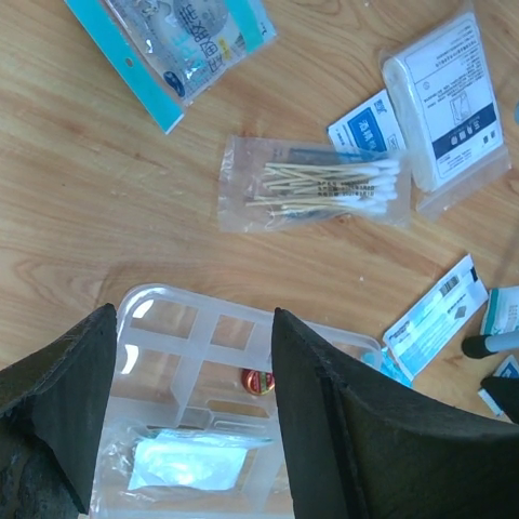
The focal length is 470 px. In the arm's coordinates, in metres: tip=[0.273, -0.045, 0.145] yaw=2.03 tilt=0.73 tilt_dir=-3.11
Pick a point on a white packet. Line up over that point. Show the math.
White packet: pixel (435, 70)
Where the gripper would land: (112, 240)
Offset right in the picture ≈ 0.205 m
Offset up in the picture ≈ 0.105 m
Picture right, in the arm's axes = (cos(yaw), sin(yaw)) = (cos(2.03), sin(2.03)) = (-0.443, 0.896)
Picture up, in the arm's axes = (-sin(yaw), cos(yaw)) = (-0.896, -0.443)
Move = offset right × picture right + offset up × picture up = 0.205 × (-0.443, 0.896) + 0.105 × (-0.896, -0.443) = (-0.185, 0.137) m
Target = tip + move = (0.273, -0.045) + (-0.185, 0.137) = (0.088, 0.092) m
Distance to move = √((-0.185)² + 0.137²) = 0.230 m
Already lined up (within 0.02 m)? 0.230 ≥ 0.02, so no
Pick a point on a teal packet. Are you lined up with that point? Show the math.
Teal packet: pixel (173, 42)
Where the gripper would land: (112, 240)
Offset right in the picture ≈ 0.032 m
Offset up in the picture ≈ 0.108 m
Picture right, in the arm's axes = (cos(yaw), sin(yaw)) = (cos(2.03), sin(2.03)) = (-0.443, 0.896)
Picture up, in the arm's axes = (-sin(yaw), cos(yaw)) = (-0.896, -0.443)
Move = offset right × picture right + offset up × picture up = 0.032 × (-0.443, 0.896) + 0.108 × (-0.896, -0.443) = (-0.111, -0.019) m
Target = tip + move = (0.273, -0.045) + (-0.111, -0.019) = (0.162, -0.064) m
Distance to move = √((-0.111)² + (-0.019)²) = 0.113 m
Lined up (within 0.02 m)? 0.113 ≥ 0.02, so no
